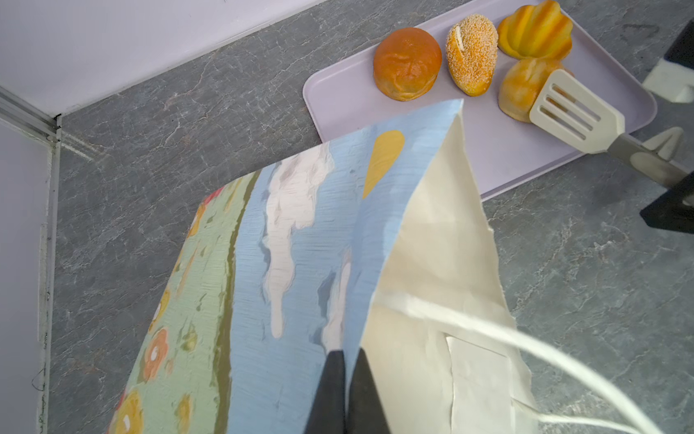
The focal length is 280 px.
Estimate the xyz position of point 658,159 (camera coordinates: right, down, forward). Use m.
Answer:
(0.272, -0.047, 0.246)

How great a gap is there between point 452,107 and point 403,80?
0.866 feet

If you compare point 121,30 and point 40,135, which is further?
point 40,135

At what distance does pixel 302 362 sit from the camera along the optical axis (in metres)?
0.145

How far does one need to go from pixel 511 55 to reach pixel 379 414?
18.13 inches

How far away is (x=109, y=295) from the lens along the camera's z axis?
1.184 ft

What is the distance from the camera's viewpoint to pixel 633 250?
30.0 cm

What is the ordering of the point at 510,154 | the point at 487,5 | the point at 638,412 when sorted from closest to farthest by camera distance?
the point at 638,412, the point at 510,154, the point at 487,5

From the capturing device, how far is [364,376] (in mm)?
79

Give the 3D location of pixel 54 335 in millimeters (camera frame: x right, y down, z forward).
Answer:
(-381, 144, 354)

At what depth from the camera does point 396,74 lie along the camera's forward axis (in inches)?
14.21

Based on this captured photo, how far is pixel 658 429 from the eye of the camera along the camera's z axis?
0.254 metres

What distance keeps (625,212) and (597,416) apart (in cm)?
19.8

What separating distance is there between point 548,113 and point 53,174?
2.465 feet

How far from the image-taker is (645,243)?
30.0 cm

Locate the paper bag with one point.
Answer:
(282, 244)

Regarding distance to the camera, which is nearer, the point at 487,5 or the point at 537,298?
the point at 537,298

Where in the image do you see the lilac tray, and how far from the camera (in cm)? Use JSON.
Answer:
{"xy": [337, 103], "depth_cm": 40.3}

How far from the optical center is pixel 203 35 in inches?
18.80
